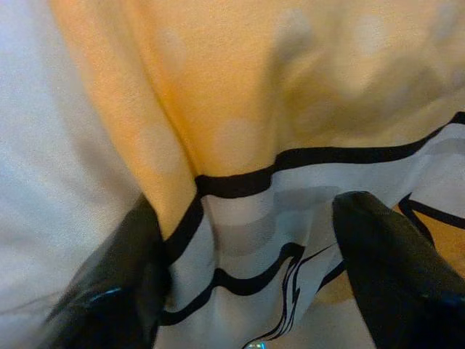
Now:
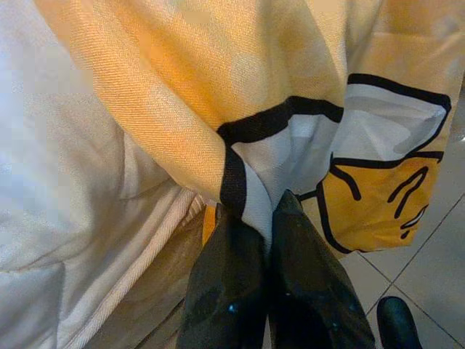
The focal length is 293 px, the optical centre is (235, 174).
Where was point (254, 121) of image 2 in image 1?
moved
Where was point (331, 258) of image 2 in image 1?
on the gripper
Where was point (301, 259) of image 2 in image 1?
on the gripper
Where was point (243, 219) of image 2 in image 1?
moved
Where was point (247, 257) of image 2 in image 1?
on the gripper
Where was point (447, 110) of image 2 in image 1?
out of view
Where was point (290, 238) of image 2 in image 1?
on the gripper
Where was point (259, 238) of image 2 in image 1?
on the gripper
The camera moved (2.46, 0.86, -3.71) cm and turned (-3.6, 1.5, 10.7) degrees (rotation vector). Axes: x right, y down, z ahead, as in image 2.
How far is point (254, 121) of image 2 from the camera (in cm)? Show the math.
Same point in image 1: it moved, so can't triangulate
Depth by eye ≈ 6.9 cm
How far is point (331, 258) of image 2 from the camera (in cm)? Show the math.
Same point in image 1: it moves with the camera, so can't triangulate
Depth by eye ≈ 6.6 cm
